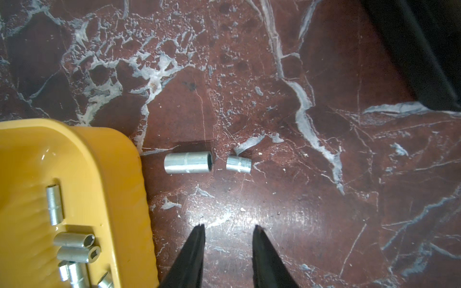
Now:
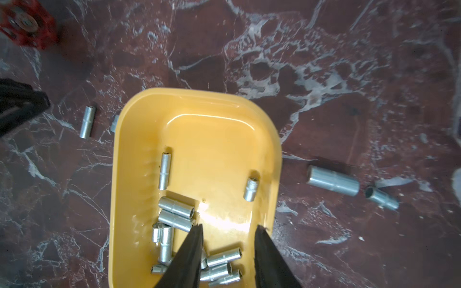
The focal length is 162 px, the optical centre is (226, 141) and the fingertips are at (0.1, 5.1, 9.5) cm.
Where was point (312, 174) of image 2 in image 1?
[165, 163]
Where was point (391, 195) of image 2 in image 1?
[245, 158]
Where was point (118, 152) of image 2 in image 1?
out of view
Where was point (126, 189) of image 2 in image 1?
out of view
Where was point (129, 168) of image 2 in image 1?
out of view
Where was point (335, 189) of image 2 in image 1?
[191, 171]
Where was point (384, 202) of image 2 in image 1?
[238, 168]
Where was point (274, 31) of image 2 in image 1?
[97, 31]
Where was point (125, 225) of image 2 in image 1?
out of view
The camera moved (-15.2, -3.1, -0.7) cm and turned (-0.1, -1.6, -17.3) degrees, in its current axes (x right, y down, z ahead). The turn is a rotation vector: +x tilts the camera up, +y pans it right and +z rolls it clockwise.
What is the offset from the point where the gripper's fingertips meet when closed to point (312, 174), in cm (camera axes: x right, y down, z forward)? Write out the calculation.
In image 1: (165, 163)
Lens distortion: small
Corrected for the turn = (165, 163) rotated by (0.1, 1.6, 17.3) degrees = (166, 144)
Disparity in x = 166 - 312 = -146 px
Pixels from centre = 166 - 226 = -60 px
Depth = (focal length * move right - pixels from centre * move ahead) / disparity = (162 * (-15.2) - (-60) * (-0.7)) / (-146) = (-2462.4 - 42) / (-146) = -2504.4 / (-146) = 17.2 cm
Right of the camera: about 9.1 cm
Down from the camera: about 3.2 cm
From the fingertips = (right, down, depth) - fingertips = (9.1, 3.2, 17.2) - (0.1, 5.1, 9.5) = (9.0, -1.9, 7.7) cm
If I closed now, would that point be between the fingertips? no
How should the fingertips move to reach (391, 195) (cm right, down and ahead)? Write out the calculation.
In image 1: (245, 158)
Lens distortion: small
Corrected for the turn = (245, 158) rotated by (0.1, 1.6, 17.3) degrees = (244, 163)
Disparity in x = 244 - 391 = -147 px
Pixels from centre = 244 - 226 = 18 px
Depth = (focal length * move right - pixels from centre * move ahead) / disparity = (162 * (-15.2) - 18 * (-0.7)) / (-147) = (-2462.4 - (-12.6)) / (-147) = -2449.8 / (-147) = 16.7 cm
Right of the camera: about 17.0 cm
Down from the camera: about 5.3 cm
From the fingertips = (right, down, depth) - fingertips = (17.0, 5.3, 16.7) - (0.1, 5.1, 9.5) = (16.9, 0.2, 7.2) cm
If I closed now, would that point be between the fingertips? no
